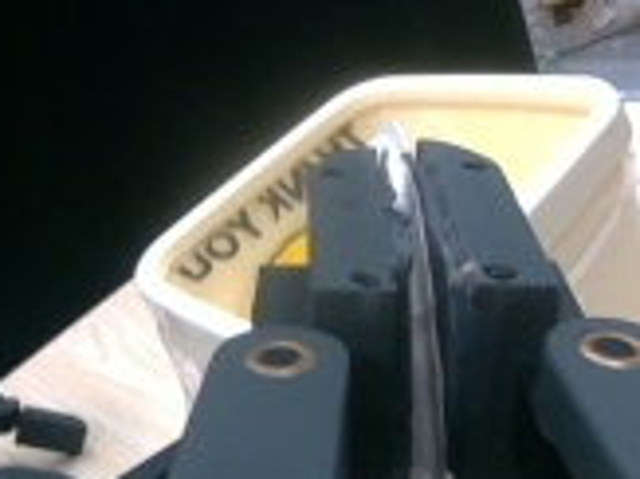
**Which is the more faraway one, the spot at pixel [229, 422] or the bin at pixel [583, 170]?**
The bin at pixel [583, 170]

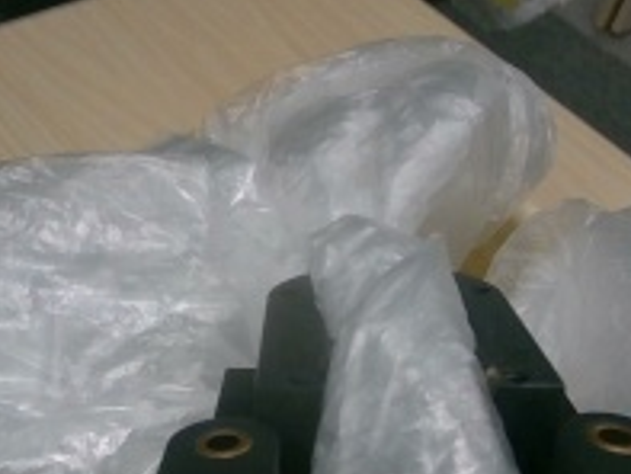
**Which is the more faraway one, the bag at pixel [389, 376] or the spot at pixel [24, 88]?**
The spot at pixel [24, 88]

